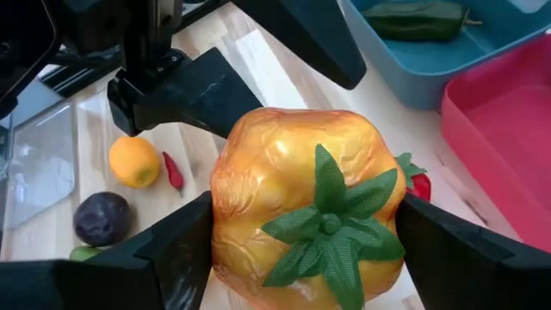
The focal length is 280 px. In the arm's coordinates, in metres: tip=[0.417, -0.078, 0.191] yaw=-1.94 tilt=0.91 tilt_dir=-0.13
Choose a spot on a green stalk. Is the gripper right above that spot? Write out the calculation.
Green stalk: at (331, 219)
Spot straight below the gripper: (307, 204)
Error right in the image ≈ 0.011 m
Error up in the image ≈ -0.013 m
Image right, in the arm's axes = (cos(yaw), sin(yaw)) = (cos(-1.94), sin(-1.94)) = (-0.361, -0.933)
Image up, in the arm's axes = (-sin(yaw), cos(yaw)) = (0.933, -0.361)
Move = error right × image right + error up × image up = 0.011 × (-0.361, -0.933) + (-0.013) × (0.933, -0.361) = (-0.016, -0.006) m
Goal = tip + move = (0.417, -0.078) + (-0.016, -0.006) = (0.401, -0.084) m
Length of the move = √((-0.016)² + (-0.006)²) = 0.017 m
Lined up (within 0.02 m)? 0.017 < 0.02, so yes
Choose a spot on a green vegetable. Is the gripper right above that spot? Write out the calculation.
Green vegetable: at (417, 20)
Spot straight below the gripper: (307, 204)
Error right in the image ≈ 0.115 m
Error up in the image ≈ 0.266 m
Image right, in the arm's axes = (cos(yaw), sin(yaw)) = (cos(-1.94), sin(-1.94)) = (-0.361, -0.933)
Image up, in the arm's axes = (-sin(yaw), cos(yaw)) = (0.933, -0.361)
Move = error right × image right + error up × image up = 0.115 × (-0.361, -0.933) + 0.266 × (0.933, -0.361) = (0.207, -0.203) m
Goal = tip + move = (0.417, -0.078) + (0.207, -0.203) = (0.624, -0.281) m
Length of the move = √(0.207² + (-0.203)²) = 0.290 m
Lined up (within 0.02 m)? 0.290 ≥ 0.02, so no
